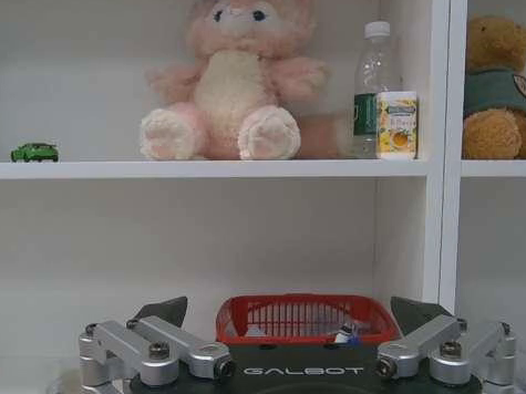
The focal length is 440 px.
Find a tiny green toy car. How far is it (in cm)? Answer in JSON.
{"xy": [35, 153], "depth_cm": 53.5}
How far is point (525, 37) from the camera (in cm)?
58.8
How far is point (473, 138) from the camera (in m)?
0.500
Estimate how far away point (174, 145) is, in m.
0.520
